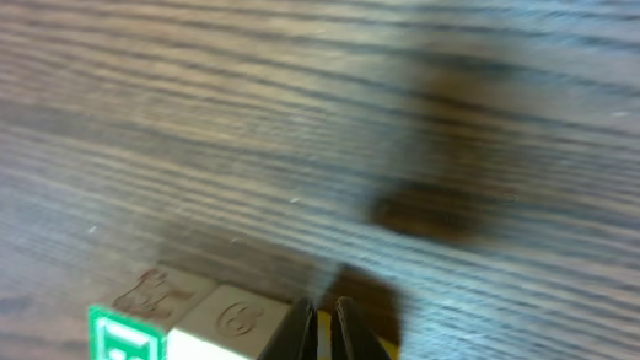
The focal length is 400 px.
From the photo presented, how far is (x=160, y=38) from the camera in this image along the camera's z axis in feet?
0.42

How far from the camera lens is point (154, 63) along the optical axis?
0.13m

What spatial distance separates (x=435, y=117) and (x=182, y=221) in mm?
94

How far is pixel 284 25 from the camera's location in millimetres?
114

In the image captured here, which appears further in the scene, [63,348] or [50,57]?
[63,348]

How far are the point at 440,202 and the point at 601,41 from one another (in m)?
0.05

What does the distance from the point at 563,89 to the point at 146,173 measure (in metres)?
0.13

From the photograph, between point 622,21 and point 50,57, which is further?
point 50,57

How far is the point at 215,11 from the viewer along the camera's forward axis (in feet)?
0.39

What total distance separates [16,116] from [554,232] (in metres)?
0.20

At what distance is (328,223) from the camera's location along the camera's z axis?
0.12 m

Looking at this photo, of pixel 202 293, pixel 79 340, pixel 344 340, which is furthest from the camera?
pixel 79 340

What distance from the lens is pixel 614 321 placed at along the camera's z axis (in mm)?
104

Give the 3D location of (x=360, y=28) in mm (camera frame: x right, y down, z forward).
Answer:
(11, -41, 107)

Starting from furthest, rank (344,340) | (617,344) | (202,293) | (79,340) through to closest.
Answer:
(79,340)
(202,293)
(617,344)
(344,340)

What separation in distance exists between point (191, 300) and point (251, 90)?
0.231ft

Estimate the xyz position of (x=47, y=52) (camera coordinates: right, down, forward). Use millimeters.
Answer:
(-100, -47, 145)

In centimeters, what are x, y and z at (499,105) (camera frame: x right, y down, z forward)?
(4.6, -1.9, 10.1)

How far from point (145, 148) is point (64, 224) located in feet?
0.19

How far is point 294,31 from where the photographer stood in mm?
113

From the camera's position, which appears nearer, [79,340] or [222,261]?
[222,261]

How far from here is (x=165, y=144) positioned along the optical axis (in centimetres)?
13.8

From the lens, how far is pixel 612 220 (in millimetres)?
98
